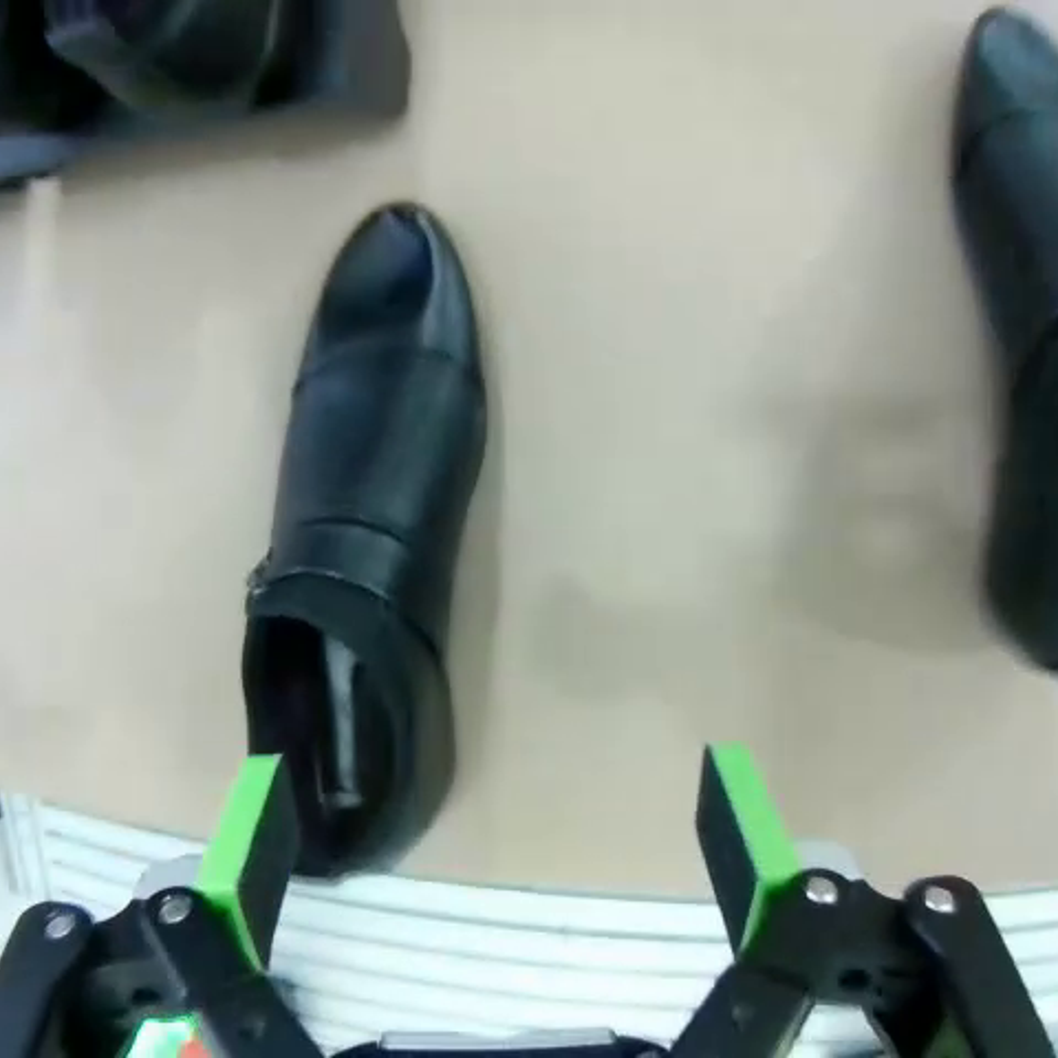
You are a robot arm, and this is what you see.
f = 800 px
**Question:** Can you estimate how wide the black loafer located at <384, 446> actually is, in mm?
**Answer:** 68 mm

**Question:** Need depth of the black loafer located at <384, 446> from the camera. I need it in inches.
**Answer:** 11.4 in

